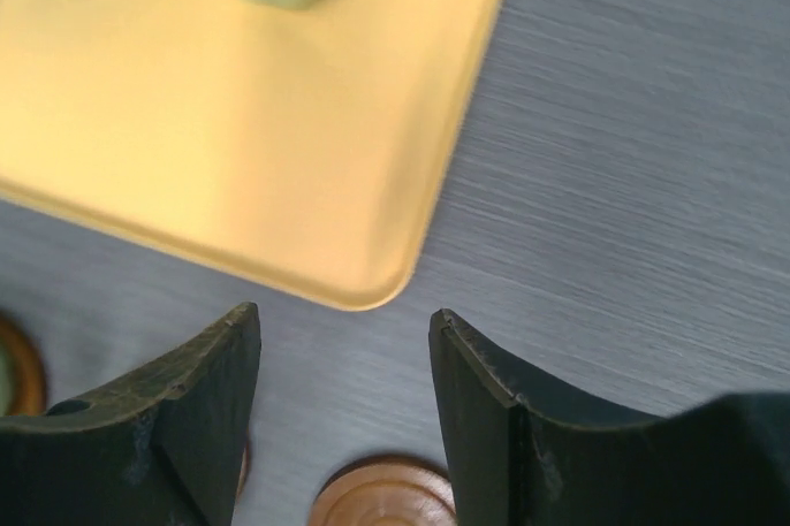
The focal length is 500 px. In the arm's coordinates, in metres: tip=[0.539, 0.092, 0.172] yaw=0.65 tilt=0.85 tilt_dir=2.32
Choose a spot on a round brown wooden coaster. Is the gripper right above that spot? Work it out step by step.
Round brown wooden coaster: at (388, 492)
Spot straight below the gripper: (374, 280)
Error right in the picture ≈ 0.008 m
Error up in the picture ≈ -0.127 m
Picture right, in the arm's axes = (cos(yaw), sin(yaw)) = (cos(0.65), sin(0.65)) = (0.796, 0.605)
Picture up, in the arm's axes = (-sin(yaw), cos(yaw)) = (-0.605, 0.796)
Move = error right × picture right + error up × picture up = 0.008 × (0.796, 0.605) + (-0.127) × (-0.605, 0.796) = (0.083, -0.096) m
Target = tip + move = (0.539, 0.092) + (0.083, -0.096) = (0.622, -0.004) m
Length of the move = √(0.083² + (-0.096)²) = 0.127 m
Lined up (within 0.02 m)? 0.127 ≥ 0.02, so no
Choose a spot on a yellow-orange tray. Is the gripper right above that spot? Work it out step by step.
Yellow-orange tray: at (228, 128)
Spot straight below the gripper: (374, 280)
Error right in the picture ≈ -0.087 m
Error up in the picture ≈ 0.090 m
Picture right, in the arm's axes = (cos(yaw), sin(yaw)) = (cos(0.65), sin(0.65)) = (0.796, 0.605)
Picture up, in the arm's axes = (-sin(yaw), cos(yaw)) = (-0.605, 0.796)
Move = error right × picture right + error up × picture up = -0.087 × (0.796, 0.605) + 0.090 × (-0.605, 0.796) = (-0.124, 0.019) m
Target = tip + move = (0.539, 0.092) + (-0.124, 0.019) = (0.415, 0.111) m
Length of the move = √((-0.124)² + 0.019²) = 0.125 m
Lined up (within 0.02 m)? 0.125 ≥ 0.02, so no
